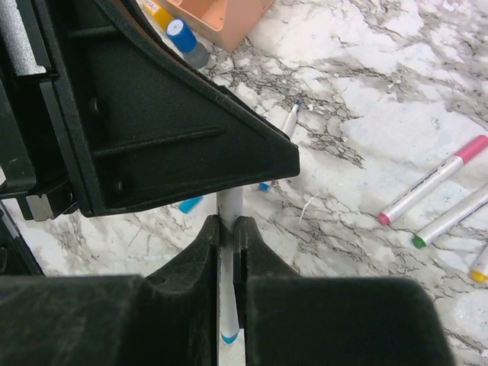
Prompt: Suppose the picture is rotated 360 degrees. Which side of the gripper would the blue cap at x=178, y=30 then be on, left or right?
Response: left

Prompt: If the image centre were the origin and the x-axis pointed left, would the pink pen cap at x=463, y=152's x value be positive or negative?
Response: negative

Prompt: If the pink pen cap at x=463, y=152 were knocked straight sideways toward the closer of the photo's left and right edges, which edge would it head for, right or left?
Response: right

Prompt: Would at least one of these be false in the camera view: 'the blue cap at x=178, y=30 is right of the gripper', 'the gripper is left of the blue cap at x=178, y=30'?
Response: yes

